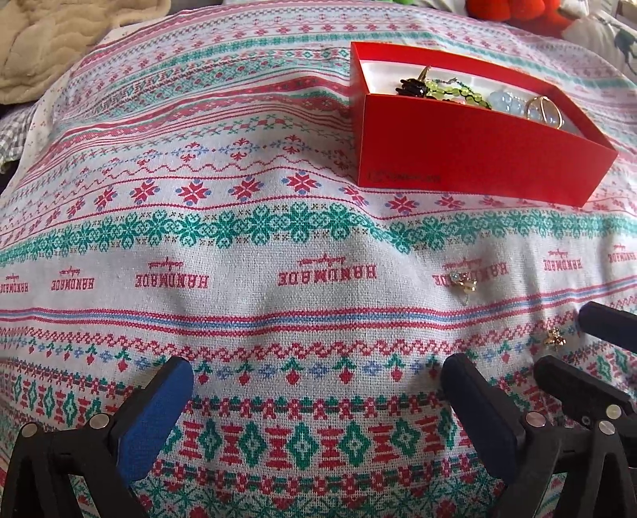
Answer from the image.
Q: Find the distance between point [154, 469] and the camera. I need it in centimetres.
A: 7.8 centimeters
Q: Report the depth value at point [102, 173]. I need it in centimetres.
A: 14.5 centimeters
Q: Ranking point [500, 403] and point [157, 99] by distance from the camera, which comes out farther?
A: Point [157, 99]
Q: Tell me which of point [381, 30] and point [272, 470] sits nearer to the lens.
A: Point [272, 470]
Q: Judging from the image, how far is point [479, 105] from point [381, 30] in centimetres?
A: 23.7 centimeters
Q: Estimate the distance that separates point [500, 403] and point [272, 470]. I need it in centimetres.
A: 7.6 centimeters
Q: Give the depth of point [479, 105] relative to the camera. I need it in centimetres.
A: 14.5 centimeters
Q: Please estimate how far point [102, 173] lies from point [157, 99]. I need it in centimetres.
A: 12.4 centimeters
